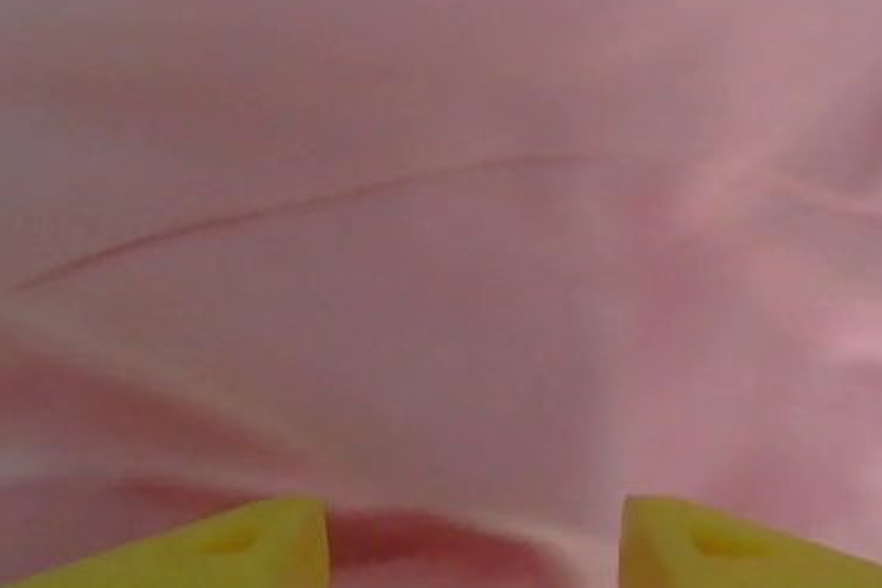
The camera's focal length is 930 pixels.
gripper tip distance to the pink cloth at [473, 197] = 70 mm
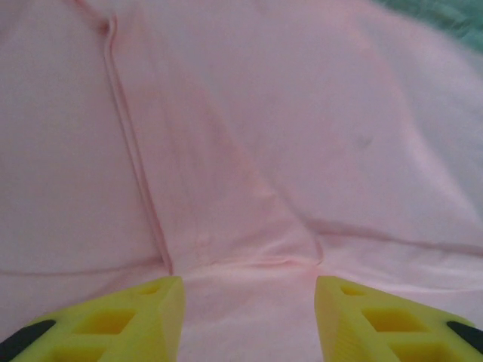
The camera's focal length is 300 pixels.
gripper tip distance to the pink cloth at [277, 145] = 108 mm
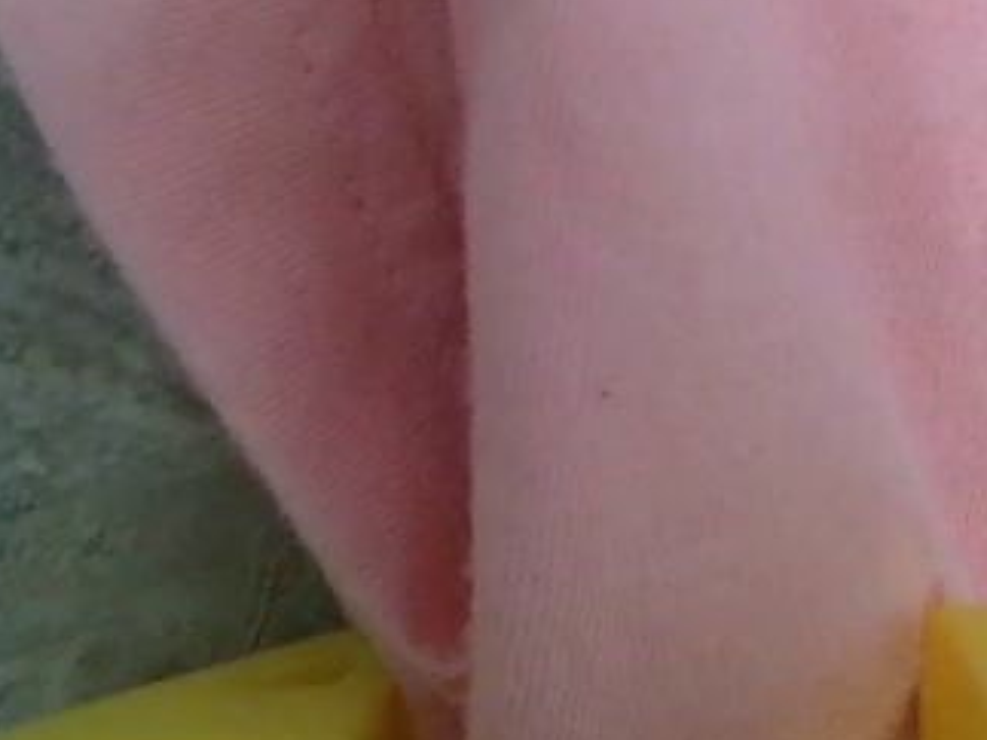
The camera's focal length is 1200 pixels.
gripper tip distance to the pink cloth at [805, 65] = 48 mm
